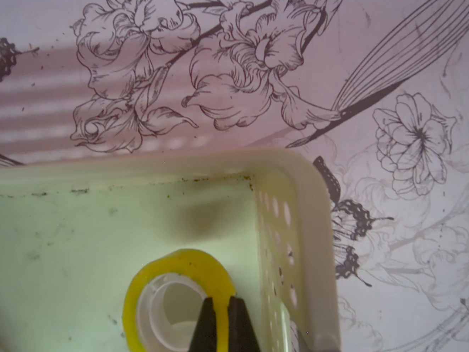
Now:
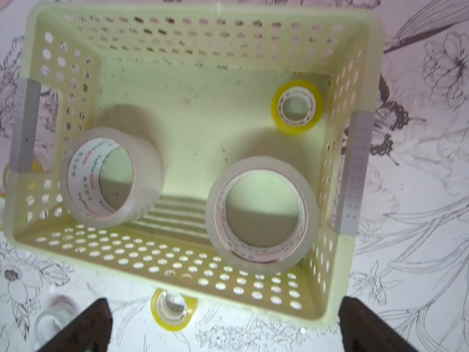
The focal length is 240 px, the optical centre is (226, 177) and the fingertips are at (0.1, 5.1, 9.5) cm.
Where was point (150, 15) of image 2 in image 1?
out of view
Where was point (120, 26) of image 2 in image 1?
out of view
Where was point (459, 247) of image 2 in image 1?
out of view
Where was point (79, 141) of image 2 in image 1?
out of view
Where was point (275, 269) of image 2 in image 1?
out of view
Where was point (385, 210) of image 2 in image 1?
[365, 350]
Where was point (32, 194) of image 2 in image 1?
out of view
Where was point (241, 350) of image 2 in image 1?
out of view
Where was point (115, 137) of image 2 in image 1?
out of view
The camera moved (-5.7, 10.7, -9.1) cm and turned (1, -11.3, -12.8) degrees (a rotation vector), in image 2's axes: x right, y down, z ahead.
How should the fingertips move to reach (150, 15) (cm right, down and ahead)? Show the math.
Match in image 1: out of view, so can't triangulate
Depth ≈ 20.0 cm
Right of the camera ≈ -6.3 cm
Down from the camera ≈ -12.6 cm
Offset = (right, down, depth) − fingertips = (-6.3, -12.6, 20.0) − (0.1, 5.1, 9.5) = (-6.4, -17.7, 10.5) cm
Between the fingers? no
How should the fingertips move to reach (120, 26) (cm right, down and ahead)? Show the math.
Match in image 1: out of view, so can't triangulate
Depth ≈ 22.2 cm
Right of the camera ≈ -9.8 cm
Down from the camera ≈ -13.1 cm
Offset = (right, down, depth) − fingertips = (-9.8, -13.1, 22.2) − (0.1, 5.1, 9.5) = (-9.9, -18.2, 12.7) cm
Between the fingers? no
